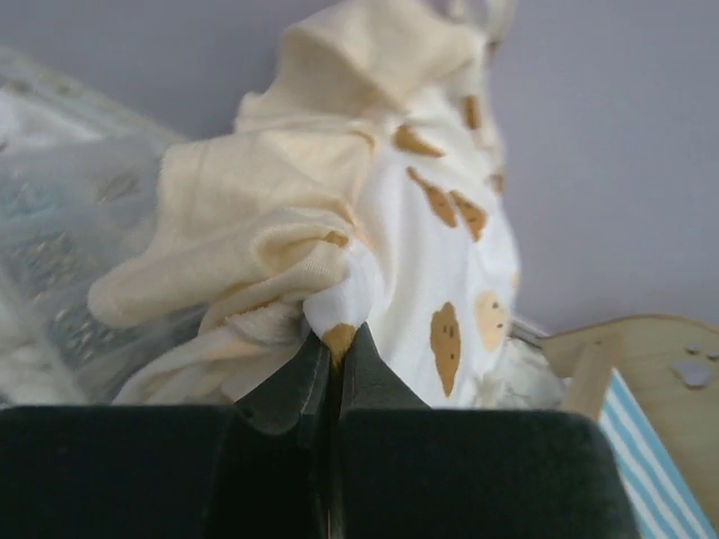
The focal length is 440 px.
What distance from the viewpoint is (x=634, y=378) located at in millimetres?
649

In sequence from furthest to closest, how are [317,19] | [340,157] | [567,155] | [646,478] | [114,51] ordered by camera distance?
1. [646,478]
2. [567,155]
3. [114,51]
4. [317,19]
5. [340,157]

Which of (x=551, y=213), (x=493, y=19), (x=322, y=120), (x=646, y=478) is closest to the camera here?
(x=322, y=120)

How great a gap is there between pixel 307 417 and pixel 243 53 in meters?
0.359

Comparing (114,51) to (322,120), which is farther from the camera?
(114,51)

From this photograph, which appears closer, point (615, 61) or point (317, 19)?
point (317, 19)

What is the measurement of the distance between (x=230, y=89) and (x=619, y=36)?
1.018 ft

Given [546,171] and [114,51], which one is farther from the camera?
[546,171]

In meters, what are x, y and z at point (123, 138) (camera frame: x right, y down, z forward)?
(-0.191, -0.108, 0.347)

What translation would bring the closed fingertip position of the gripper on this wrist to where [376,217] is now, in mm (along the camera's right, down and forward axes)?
(13, -44, 40)

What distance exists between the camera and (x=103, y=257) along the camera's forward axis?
1.022 feet

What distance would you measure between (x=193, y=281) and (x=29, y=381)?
9.35 inches

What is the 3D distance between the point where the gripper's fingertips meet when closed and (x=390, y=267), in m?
0.039

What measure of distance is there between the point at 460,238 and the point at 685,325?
519 mm

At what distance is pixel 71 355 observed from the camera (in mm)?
280

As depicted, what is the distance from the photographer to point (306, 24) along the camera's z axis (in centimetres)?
28.3

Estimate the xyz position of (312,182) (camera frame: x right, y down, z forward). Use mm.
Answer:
(-21, -38, 183)

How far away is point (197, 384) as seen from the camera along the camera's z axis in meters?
0.135

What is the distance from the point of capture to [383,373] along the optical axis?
0.097 meters

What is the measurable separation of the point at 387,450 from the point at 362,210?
0.165 m

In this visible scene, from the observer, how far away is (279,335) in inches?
5.23

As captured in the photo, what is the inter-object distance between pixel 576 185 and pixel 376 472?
0.481 metres

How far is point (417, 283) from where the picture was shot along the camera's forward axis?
183 mm

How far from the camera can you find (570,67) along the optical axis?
0.337 metres

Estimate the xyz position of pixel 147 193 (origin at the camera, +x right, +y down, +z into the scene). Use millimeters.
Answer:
(-171, -64, 347)

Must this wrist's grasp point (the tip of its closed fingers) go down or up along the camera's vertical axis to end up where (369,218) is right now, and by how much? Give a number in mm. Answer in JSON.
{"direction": "up", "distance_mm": 43}

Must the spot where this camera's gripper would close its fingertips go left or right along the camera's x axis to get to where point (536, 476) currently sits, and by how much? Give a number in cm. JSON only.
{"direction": "right", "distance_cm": 1.9}
